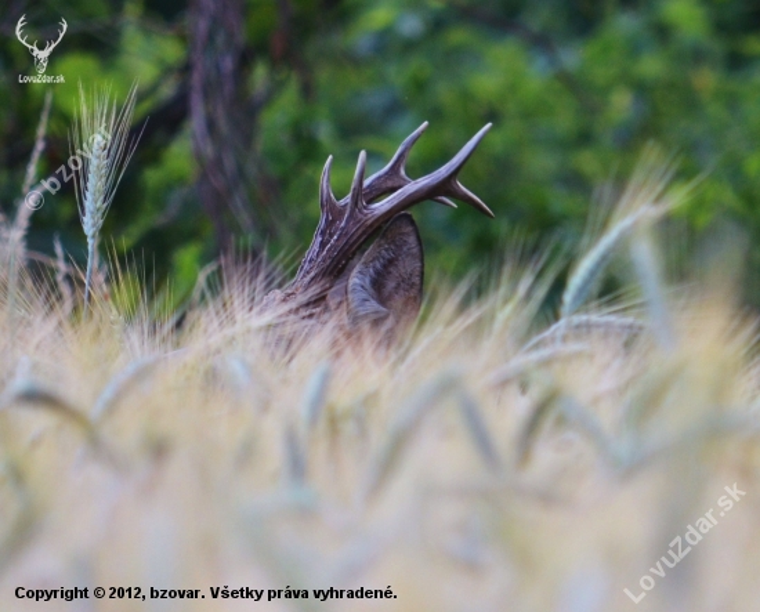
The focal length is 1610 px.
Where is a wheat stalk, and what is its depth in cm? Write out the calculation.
Position in the image: (98, 163)
Edges: (84, 310), (107, 89)
Apparent size = √((107 - 84)² + (310 - 89)²) = 222 px
Actual size ≈ 20.0 cm
Depth = focal length · actual size / apparent size = 1610 · 20.0 / 222 = 145.0 cm
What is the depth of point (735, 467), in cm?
110.8
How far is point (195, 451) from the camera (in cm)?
104.6
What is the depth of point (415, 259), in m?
1.695
